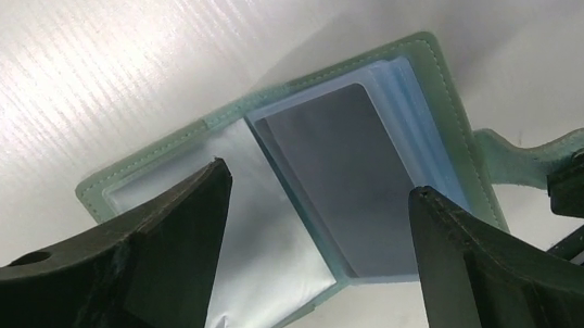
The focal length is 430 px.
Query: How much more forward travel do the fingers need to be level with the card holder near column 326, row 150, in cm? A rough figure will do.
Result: around 2 cm
